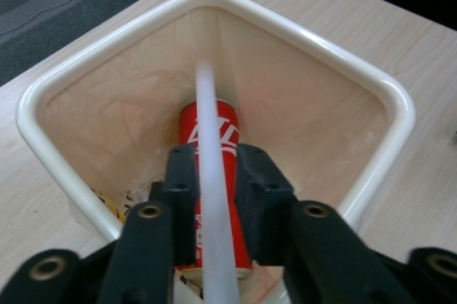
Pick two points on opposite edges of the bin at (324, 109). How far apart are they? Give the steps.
Real size ≈ 19.2 cm
Opposite edges: (17, 122), (411, 105)
Size in the image = sqrt((411 - 17)^2 + (122 - 105)^2) = 394 px
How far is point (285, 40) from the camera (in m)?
0.175
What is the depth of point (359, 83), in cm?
15.7
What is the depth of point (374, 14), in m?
0.399
